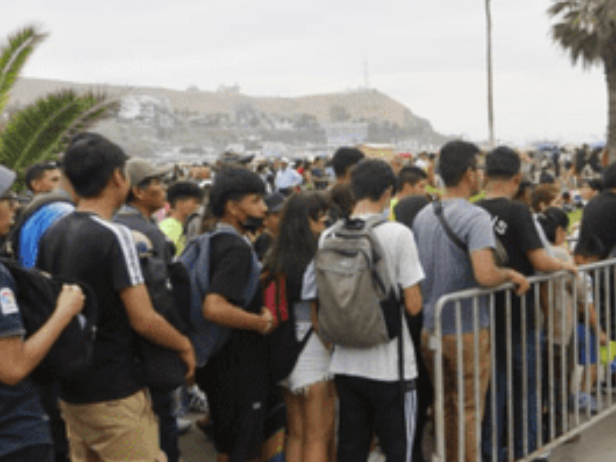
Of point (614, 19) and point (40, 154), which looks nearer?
point (40, 154)

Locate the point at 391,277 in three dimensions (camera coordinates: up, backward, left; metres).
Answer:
(-0.22, -3.94, -0.40)

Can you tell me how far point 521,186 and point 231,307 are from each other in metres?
2.80

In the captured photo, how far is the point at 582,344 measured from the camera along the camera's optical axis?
562 centimetres

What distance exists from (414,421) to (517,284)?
0.89 meters

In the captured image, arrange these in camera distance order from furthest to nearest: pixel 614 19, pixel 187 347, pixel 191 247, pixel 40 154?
pixel 614 19 → pixel 40 154 → pixel 191 247 → pixel 187 347

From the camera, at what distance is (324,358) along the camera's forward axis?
14.5 ft

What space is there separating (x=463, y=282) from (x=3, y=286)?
94.6 inches

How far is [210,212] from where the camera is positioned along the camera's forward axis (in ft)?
13.7

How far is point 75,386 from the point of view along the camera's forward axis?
11.2ft

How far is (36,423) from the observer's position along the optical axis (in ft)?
9.67

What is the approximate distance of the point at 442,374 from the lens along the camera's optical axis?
4.26m

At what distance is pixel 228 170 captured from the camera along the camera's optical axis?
4071 mm

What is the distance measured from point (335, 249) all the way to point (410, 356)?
634mm

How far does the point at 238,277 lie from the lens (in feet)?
12.8

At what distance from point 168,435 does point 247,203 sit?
164cm

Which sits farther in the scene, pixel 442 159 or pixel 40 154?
pixel 40 154

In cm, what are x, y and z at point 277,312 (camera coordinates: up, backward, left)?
(-41, -429, 14)

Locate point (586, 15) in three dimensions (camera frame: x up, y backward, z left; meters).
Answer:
(8.08, -29.75, -10.37)

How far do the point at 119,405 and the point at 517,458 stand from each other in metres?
2.48

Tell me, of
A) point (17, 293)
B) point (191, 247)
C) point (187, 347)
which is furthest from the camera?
point (191, 247)

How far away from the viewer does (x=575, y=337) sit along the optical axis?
4.87 meters
